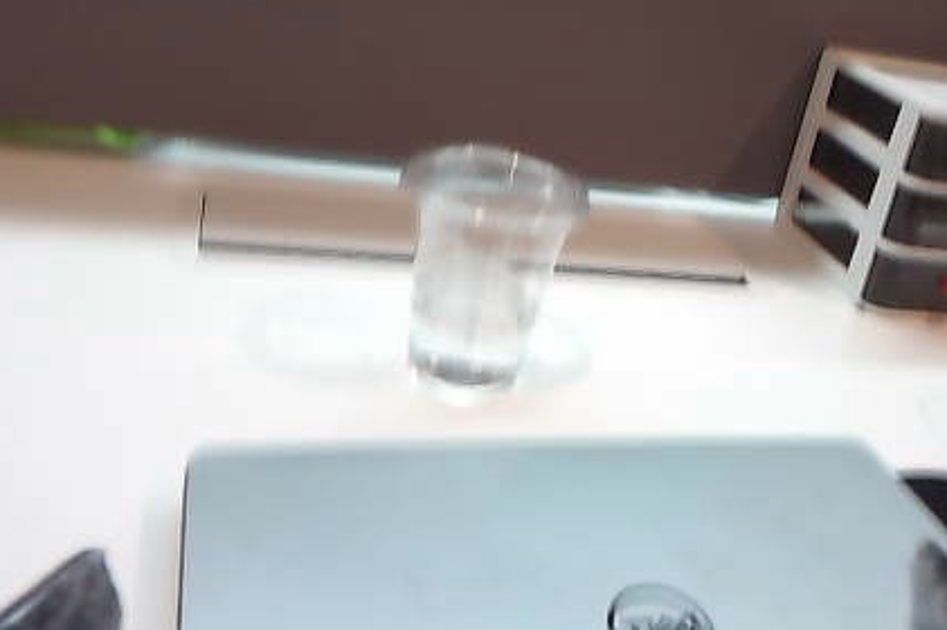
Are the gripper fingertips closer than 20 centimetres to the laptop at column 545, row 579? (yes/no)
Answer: No
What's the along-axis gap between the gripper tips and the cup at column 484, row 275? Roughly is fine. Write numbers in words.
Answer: Thirty-four centimetres
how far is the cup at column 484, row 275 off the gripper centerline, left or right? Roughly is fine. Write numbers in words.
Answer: Five centimetres left
